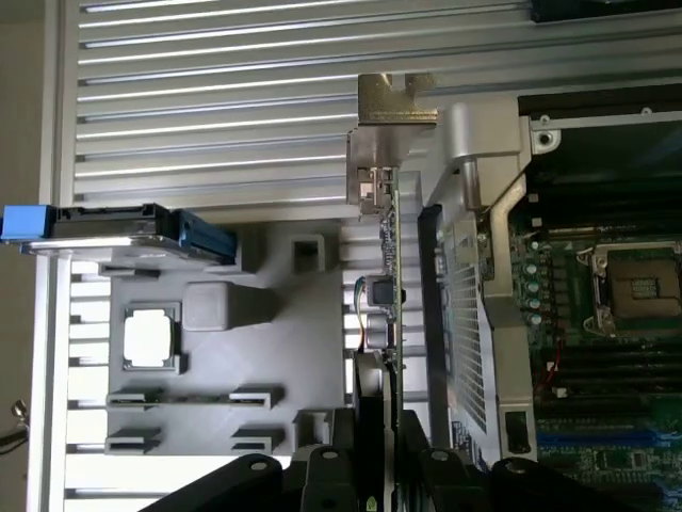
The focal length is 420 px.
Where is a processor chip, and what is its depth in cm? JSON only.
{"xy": [645, 285], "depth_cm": 34.2}
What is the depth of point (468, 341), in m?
0.26
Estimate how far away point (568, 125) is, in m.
0.21
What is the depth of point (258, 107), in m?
0.41
